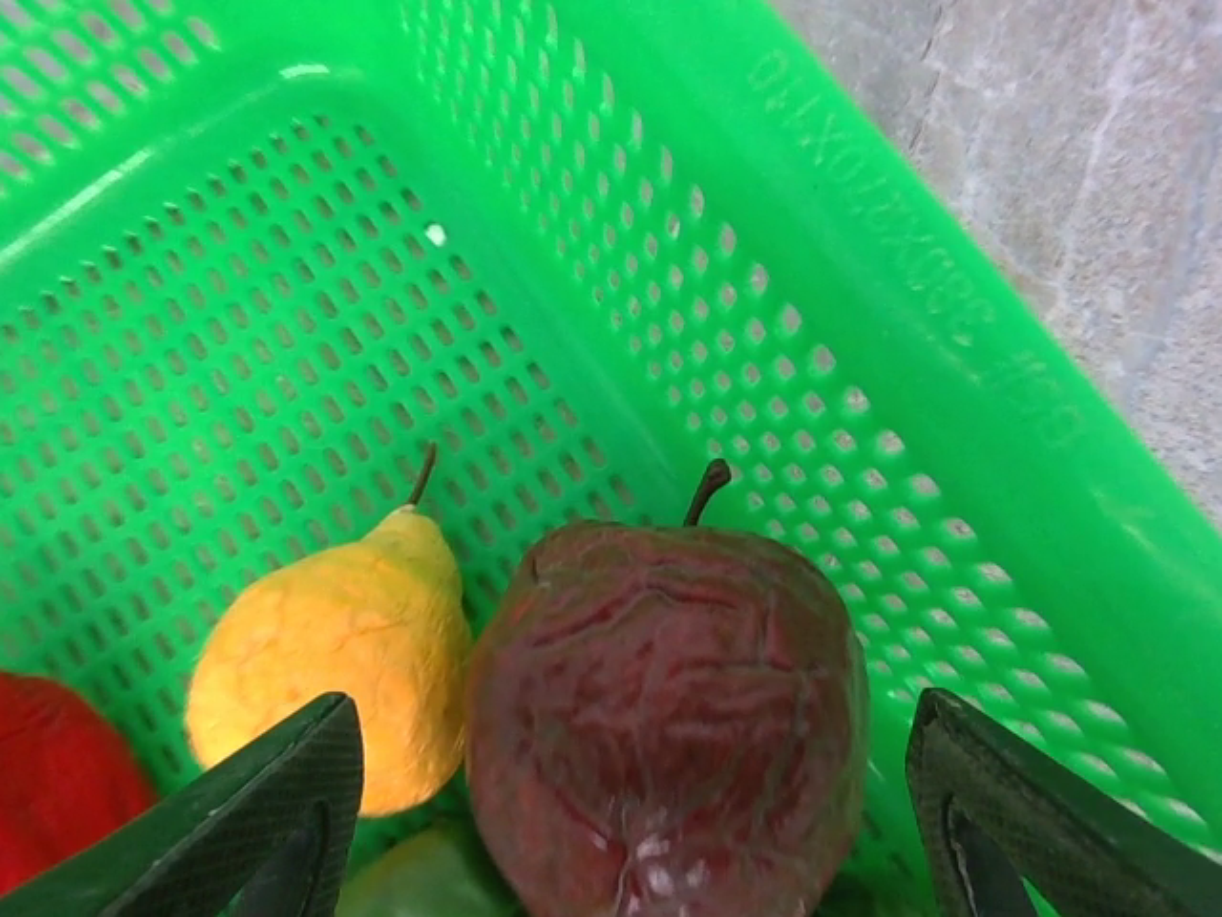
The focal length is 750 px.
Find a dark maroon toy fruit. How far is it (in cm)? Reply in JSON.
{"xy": [669, 677], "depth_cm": 10.3}
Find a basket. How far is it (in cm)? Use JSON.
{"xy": [592, 247], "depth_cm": 15.2}
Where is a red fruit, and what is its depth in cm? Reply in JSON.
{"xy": [73, 784], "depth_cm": 15.3}
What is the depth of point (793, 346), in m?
0.107
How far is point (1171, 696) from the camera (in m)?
0.083
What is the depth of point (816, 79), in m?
0.086
